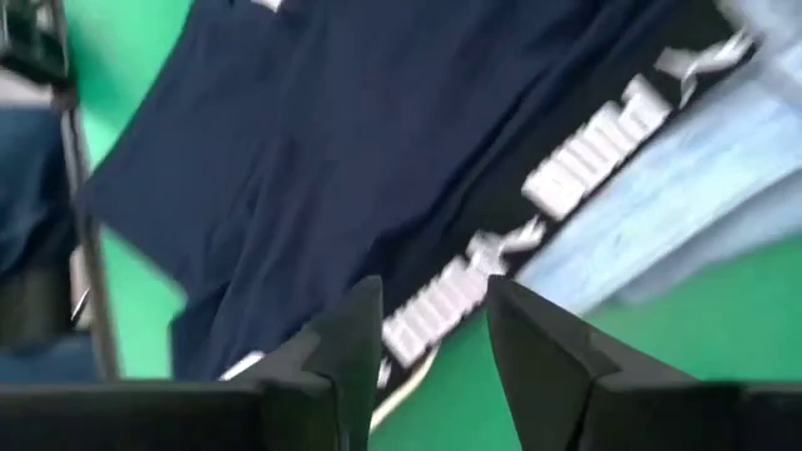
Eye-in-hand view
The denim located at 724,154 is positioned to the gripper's right.
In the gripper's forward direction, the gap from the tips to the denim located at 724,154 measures 103 millimeters.
